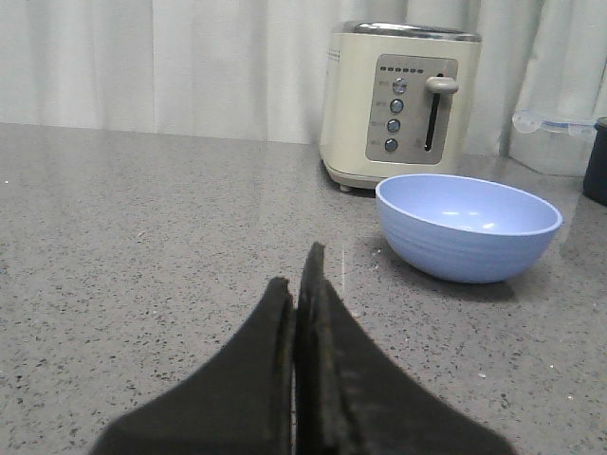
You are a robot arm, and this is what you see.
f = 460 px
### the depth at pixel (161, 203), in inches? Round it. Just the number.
18

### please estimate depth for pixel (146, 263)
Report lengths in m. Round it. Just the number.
0.34

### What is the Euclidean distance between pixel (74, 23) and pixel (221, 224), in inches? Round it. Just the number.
19

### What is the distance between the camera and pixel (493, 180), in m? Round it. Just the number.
0.63

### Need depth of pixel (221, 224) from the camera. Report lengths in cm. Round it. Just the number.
42

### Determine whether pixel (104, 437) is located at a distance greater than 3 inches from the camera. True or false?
false

